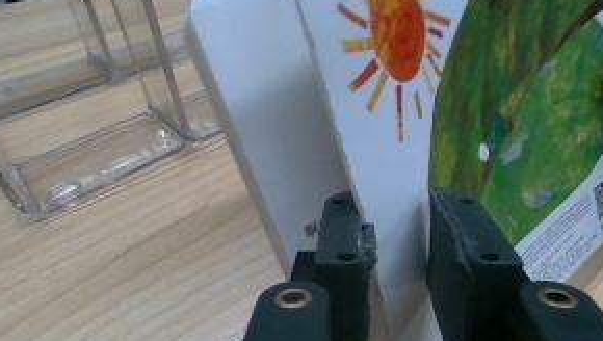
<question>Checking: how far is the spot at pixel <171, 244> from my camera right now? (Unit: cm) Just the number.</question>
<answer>20.2</answer>
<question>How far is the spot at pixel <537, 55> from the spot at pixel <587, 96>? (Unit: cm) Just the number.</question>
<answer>3.9</answer>
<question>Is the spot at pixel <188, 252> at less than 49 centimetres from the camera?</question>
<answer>Yes.</answer>
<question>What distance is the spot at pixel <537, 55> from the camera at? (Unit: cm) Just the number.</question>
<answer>14.2</answer>
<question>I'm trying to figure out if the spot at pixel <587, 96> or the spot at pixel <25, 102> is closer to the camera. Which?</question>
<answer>spot at pixel <587, 96></answer>
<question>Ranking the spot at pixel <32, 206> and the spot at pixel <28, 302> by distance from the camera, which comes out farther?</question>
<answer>spot at pixel <32, 206></answer>
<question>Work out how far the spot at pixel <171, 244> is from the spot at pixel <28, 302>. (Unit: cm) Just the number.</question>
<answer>5.6</answer>
